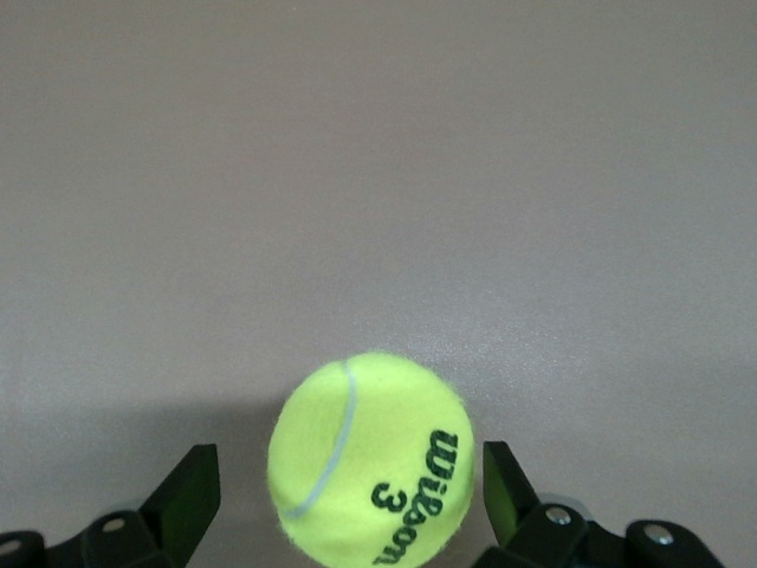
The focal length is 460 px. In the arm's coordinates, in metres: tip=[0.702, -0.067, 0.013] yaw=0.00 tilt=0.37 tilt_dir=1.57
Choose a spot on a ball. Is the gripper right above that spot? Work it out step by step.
Ball: at (373, 462)
Spot straight below the gripper: (351, 452)
Error right in the image: about 0.008 m
Error up in the image: about 0.002 m
Image right, in the arm's axes = (cos(yaw), sin(yaw)) = (cos(0.00), sin(0.00)) = (1.000, 0.000)
Image up, in the arm's axes = (-sin(yaw), cos(yaw)) = (0.000, 1.000)
Move = error right * image right + error up * image up = 0.008 * (1.000, 0.000) + 0.002 * (0.000, 1.000) = (0.008, 0.002) m
Goal = tip + move = (0.702, -0.067) + (0.008, 0.002) = (0.710, -0.065) m
Distance to move = sqrt(0.008^2 + 0.002^2) = 0.008 m
Lined up (within 0.02 m)? 0.008 < 0.02, so yes
